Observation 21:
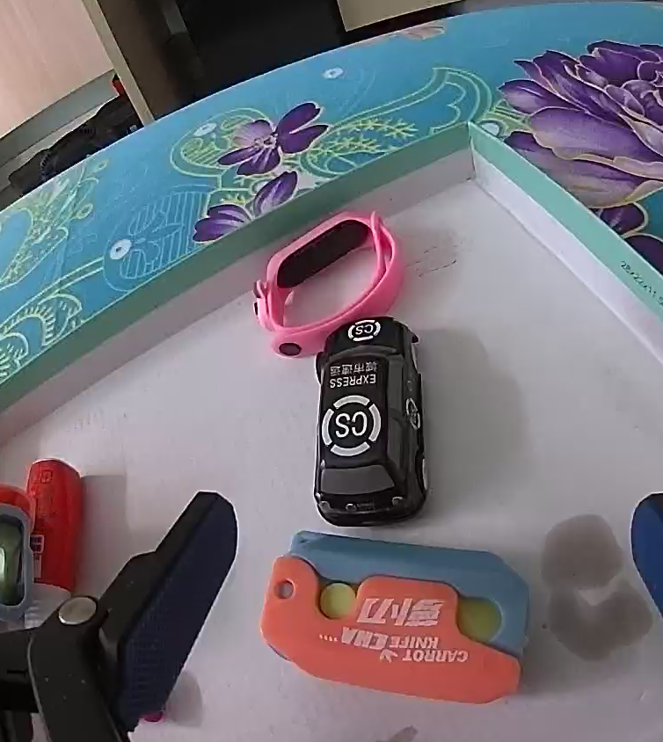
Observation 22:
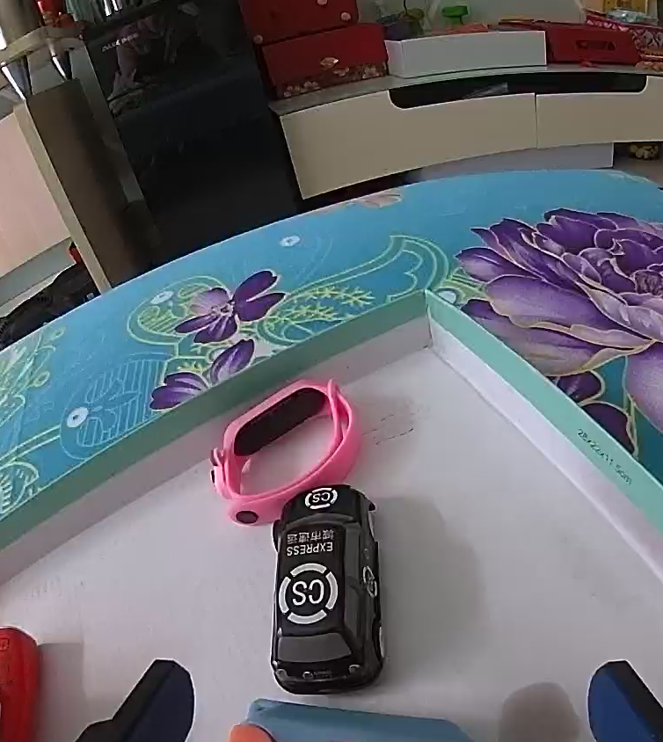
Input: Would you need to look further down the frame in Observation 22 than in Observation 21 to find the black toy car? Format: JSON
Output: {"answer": "yes"}
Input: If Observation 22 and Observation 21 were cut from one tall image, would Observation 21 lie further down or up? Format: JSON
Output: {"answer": "down"}
